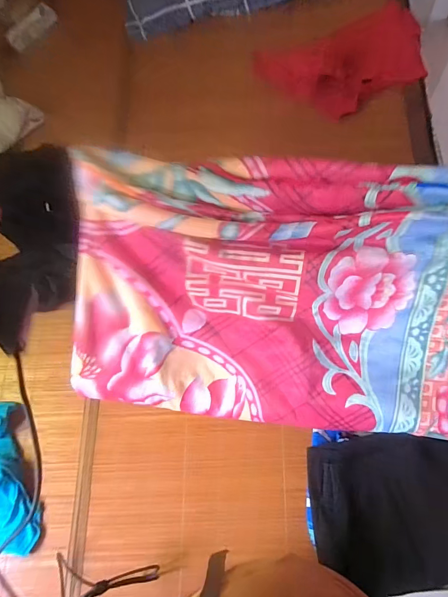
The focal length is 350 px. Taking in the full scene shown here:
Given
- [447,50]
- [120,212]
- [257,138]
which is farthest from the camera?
[447,50]

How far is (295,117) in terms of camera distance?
0.88 metres

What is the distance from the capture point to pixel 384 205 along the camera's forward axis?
1.515ft

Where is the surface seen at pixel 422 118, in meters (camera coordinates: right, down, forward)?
(0.468, -0.414, 0.800)

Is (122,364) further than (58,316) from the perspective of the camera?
No

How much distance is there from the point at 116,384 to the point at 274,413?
275 millimetres

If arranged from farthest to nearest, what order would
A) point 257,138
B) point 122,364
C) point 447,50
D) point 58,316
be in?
1. point 447,50
2. point 257,138
3. point 58,316
4. point 122,364

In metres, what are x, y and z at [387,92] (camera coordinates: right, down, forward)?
(0.381, -0.465, 0.801)

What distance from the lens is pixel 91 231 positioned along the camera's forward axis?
621 millimetres

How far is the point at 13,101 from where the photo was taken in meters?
0.93

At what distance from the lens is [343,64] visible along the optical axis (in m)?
0.84

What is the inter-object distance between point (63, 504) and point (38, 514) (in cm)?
3.9

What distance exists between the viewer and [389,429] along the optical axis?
1.741 feet

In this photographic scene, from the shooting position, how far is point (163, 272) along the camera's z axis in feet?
1.99

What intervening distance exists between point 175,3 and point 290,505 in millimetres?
1165

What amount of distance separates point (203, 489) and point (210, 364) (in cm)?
22.6

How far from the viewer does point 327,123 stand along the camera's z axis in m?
0.85

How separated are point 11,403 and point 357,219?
27.41 inches

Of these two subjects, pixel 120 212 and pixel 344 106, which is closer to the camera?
pixel 120 212

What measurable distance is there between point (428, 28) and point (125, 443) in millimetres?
2090

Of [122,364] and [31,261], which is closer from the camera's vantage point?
[122,364]

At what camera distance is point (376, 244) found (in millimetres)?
512

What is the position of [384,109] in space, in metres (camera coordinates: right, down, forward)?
(0.376, -0.429, 0.803)
